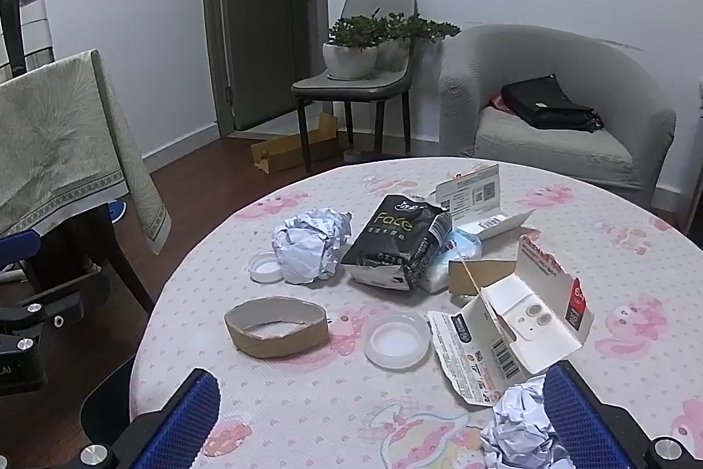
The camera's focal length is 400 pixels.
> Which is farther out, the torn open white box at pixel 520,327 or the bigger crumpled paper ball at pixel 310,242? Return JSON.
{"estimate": "bigger crumpled paper ball"}
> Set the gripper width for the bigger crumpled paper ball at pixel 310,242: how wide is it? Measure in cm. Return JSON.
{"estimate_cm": 5.6}
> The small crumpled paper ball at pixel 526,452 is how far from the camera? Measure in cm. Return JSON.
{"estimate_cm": 14.0}
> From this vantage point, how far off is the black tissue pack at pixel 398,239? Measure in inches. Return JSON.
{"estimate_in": 10.5}
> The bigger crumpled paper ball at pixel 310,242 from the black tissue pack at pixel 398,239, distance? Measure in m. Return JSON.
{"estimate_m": 0.062}
